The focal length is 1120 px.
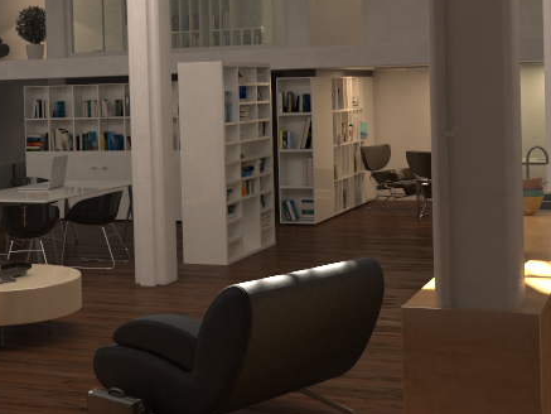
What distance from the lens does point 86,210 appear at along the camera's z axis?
14718 millimetres

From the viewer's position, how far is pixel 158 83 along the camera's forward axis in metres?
13.2

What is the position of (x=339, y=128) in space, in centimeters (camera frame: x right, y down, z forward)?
(115, -143, 2046)

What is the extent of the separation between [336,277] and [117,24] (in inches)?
545

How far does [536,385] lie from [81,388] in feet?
13.8

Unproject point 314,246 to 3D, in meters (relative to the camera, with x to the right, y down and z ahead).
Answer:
(0.55, 0.57, 16.56)

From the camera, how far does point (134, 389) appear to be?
7.54m

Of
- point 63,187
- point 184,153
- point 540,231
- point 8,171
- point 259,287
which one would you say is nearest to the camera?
point 259,287

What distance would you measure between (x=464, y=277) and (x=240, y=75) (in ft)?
33.4

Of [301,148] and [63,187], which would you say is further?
[301,148]

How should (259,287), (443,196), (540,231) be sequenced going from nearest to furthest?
(443,196) → (259,287) → (540,231)

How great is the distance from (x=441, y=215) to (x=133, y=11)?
8.02 m

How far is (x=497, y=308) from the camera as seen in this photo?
5.88 metres

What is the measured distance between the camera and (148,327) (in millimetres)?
7469

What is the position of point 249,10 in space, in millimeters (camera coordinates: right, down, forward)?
(-459, -3454, 19599)

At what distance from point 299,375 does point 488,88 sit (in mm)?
2640

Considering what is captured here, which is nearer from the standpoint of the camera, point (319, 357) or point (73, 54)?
point (319, 357)

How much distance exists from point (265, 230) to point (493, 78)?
442 inches

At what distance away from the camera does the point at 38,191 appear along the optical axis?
15857 mm

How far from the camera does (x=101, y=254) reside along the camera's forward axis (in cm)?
1612

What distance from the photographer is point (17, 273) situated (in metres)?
10.7

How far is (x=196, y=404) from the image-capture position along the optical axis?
7177 mm
